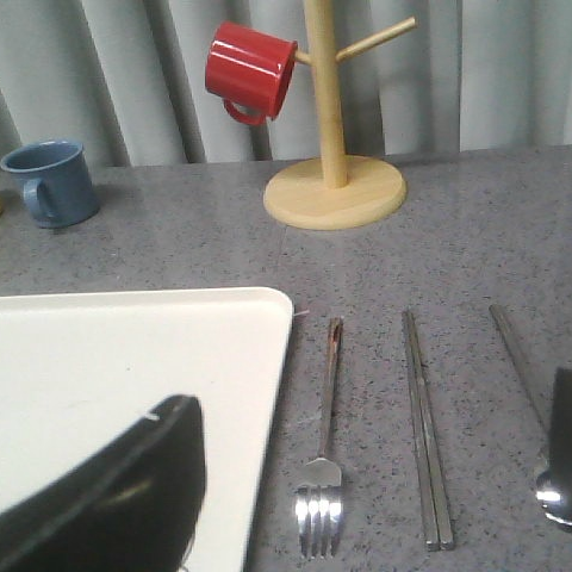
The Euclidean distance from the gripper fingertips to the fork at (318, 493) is 23 centimeters.
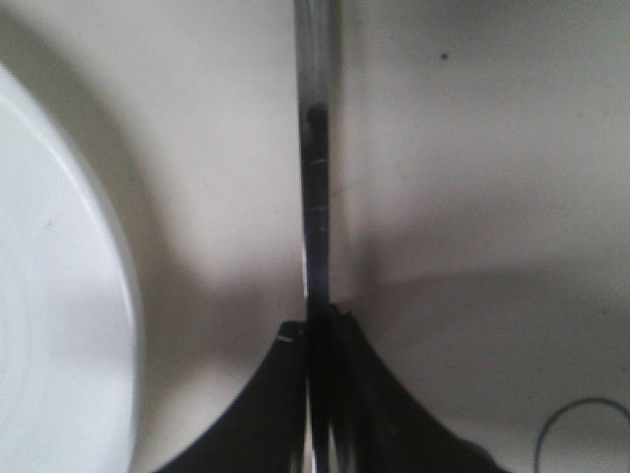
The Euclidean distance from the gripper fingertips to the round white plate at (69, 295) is 7 centimeters.
